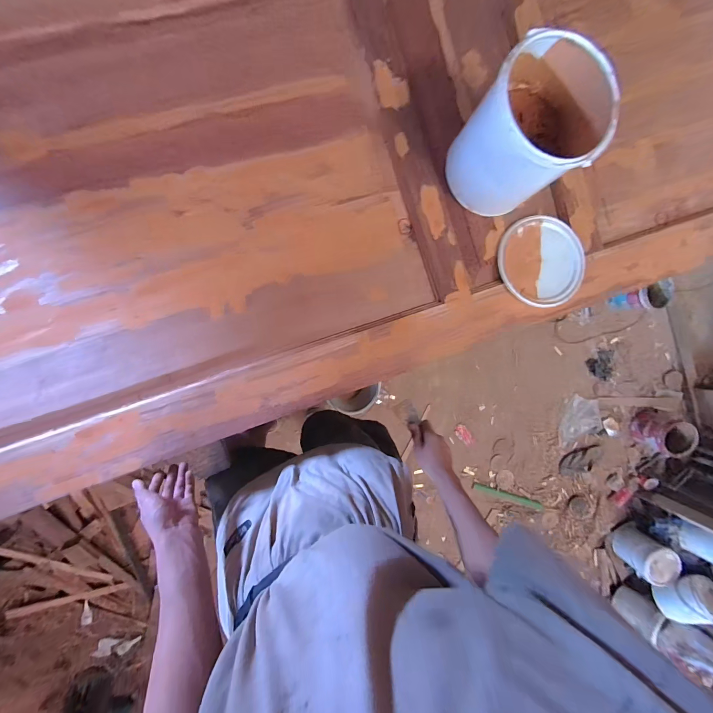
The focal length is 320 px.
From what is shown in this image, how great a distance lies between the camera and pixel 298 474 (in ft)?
1.928

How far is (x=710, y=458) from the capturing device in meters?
1.716

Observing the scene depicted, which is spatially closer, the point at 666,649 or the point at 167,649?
the point at 167,649

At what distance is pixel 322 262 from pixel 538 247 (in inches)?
16.50

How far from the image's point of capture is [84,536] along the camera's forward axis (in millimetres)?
1229

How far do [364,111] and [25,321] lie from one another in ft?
2.264

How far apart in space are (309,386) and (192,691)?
39.7 cm

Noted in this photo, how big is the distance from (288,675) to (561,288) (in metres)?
0.722

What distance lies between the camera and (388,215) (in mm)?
602

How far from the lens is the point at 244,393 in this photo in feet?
1.893

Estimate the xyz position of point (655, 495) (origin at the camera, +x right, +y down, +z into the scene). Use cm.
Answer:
(162.1, 75.0, 174.7)

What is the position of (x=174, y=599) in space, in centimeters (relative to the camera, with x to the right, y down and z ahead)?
(-22.0, 29.3, 39.0)

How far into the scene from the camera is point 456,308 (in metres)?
0.621

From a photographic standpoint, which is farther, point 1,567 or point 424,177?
point 1,567

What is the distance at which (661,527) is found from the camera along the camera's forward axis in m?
1.705

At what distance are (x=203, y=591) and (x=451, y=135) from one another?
840 mm

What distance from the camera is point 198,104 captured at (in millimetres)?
565

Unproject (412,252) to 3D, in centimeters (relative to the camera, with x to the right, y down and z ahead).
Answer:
(10.6, -19.8, 61.5)

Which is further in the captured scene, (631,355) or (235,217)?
(631,355)

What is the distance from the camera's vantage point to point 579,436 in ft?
5.644

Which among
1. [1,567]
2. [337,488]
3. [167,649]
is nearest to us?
[167,649]

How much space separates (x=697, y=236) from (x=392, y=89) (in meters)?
0.700

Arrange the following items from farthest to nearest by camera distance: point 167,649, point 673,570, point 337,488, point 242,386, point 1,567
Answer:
point 673,570 → point 1,567 → point 242,386 → point 337,488 → point 167,649
